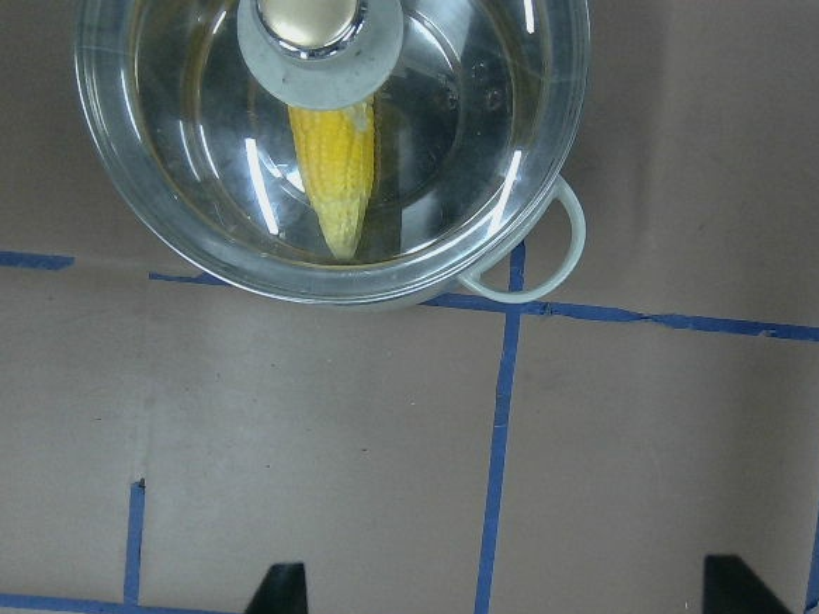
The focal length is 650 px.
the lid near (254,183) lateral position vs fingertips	132 millimetres to the left
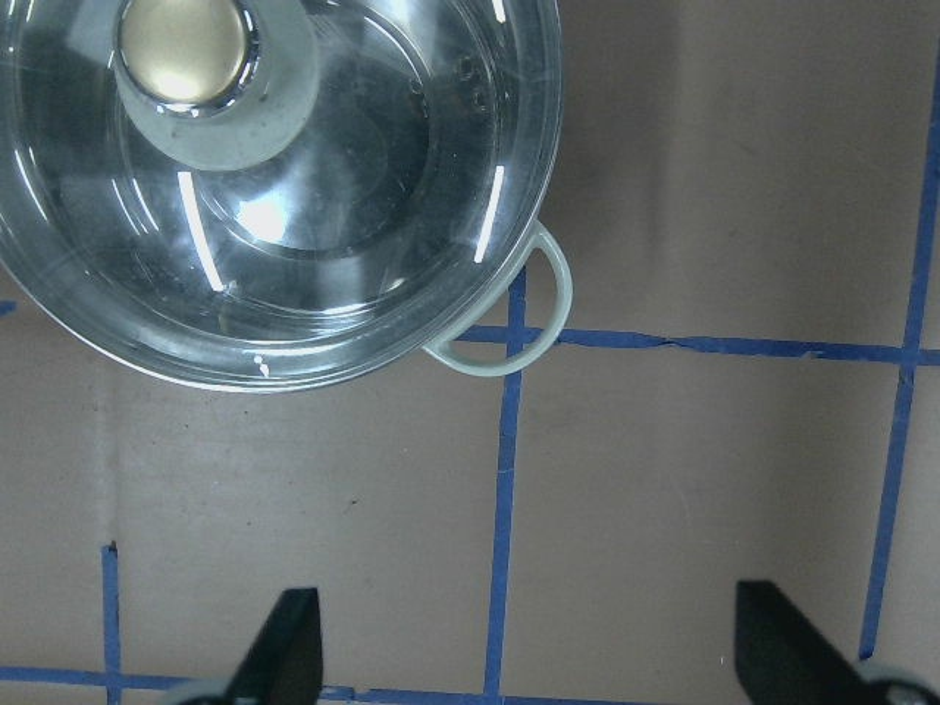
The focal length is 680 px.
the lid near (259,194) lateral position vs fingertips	126 millimetres to the left
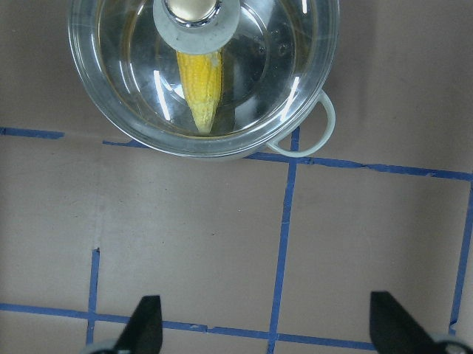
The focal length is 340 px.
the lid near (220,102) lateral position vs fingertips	33 millimetres to the left
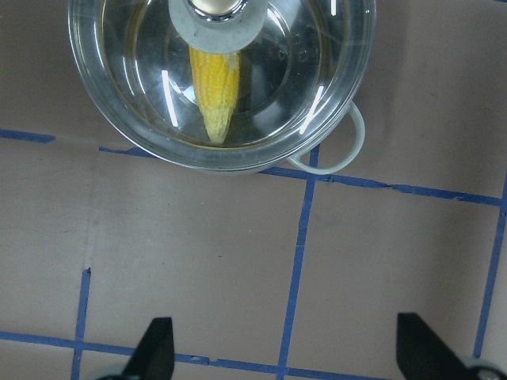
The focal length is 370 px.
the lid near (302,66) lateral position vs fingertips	36 millimetres to the right
